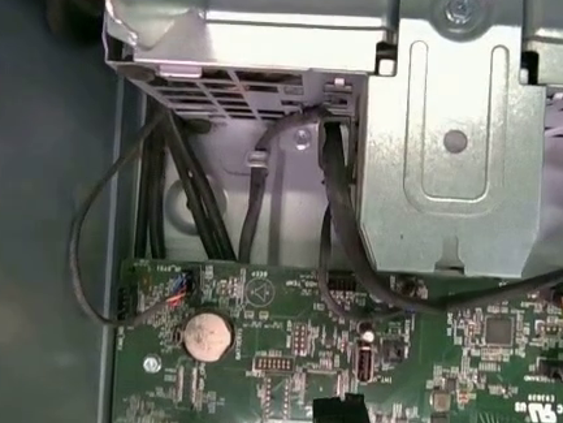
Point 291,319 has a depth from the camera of 0.22m.
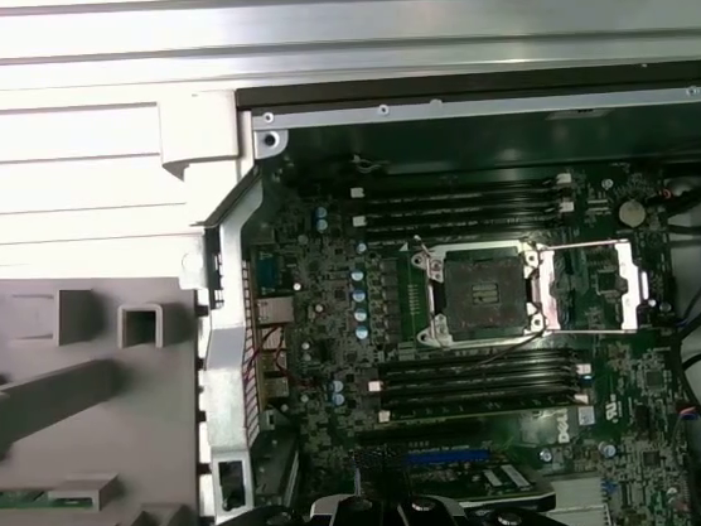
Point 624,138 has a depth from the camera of 0.31m.
